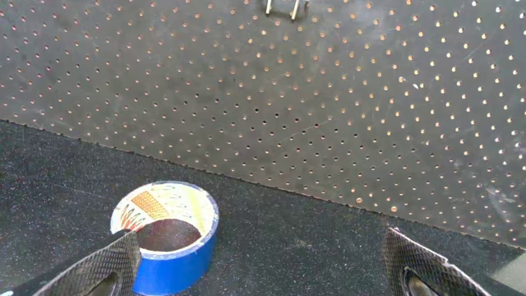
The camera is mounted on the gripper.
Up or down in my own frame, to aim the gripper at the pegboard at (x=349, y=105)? Go down.
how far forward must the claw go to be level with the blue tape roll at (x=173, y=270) Close to 0.06 m.
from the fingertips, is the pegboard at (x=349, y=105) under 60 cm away yes
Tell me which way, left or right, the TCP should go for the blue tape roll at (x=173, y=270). Pretty sure it's left.
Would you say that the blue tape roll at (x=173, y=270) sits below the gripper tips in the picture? Yes.
